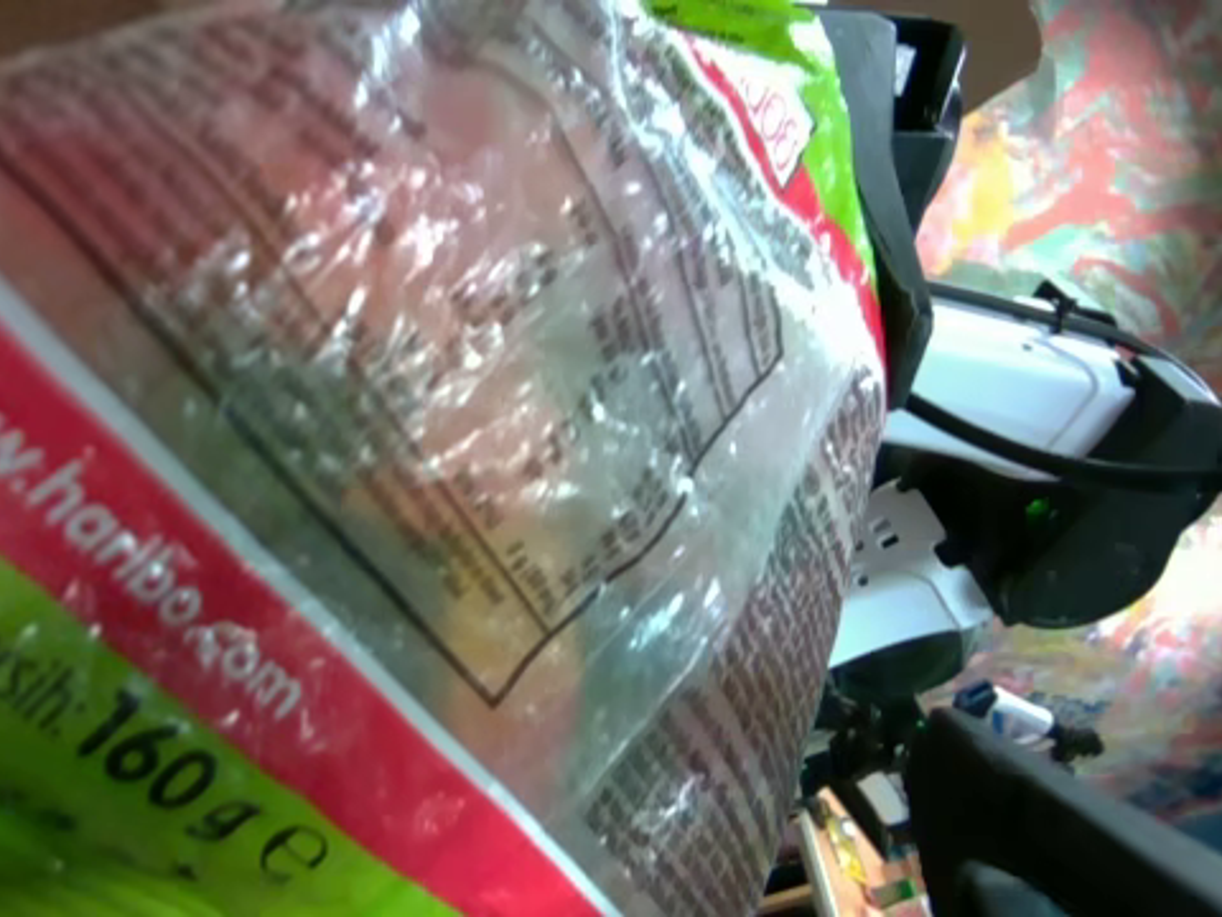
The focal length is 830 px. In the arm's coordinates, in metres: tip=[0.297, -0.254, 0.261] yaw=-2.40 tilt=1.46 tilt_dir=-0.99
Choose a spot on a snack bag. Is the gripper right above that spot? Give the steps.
Snack bag: at (286, 360)
Going straight down, the gripper lands at: (497, 753)
Error right in the picture: about -0.053 m
Error up in the picture: about -0.004 m
Picture right, in the arm's axes = (cos(yaw), sin(yaw)) = (cos(-2.40), sin(-2.40)) = (-0.737, -0.675)
Picture up, in the arm's axes = (-sin(yaw), cos(yaw)) = (0.675, -0.737)
Move = error right * picture right + error up * picture up = -0.053 * (-0.737, -0.675) + (-0.004) * (0.675, -0.737) = (0.036, 0.039) m
Target = tip + move = (0.297, -0.254) + (0.036, 0.039) = (0.333, -0.215) m
Distance to move = sqrt(0.036^2 + 0.039^2) = 0.053 m
Lined up (within 0.02 m)? 0.053 >= 0.02, so no
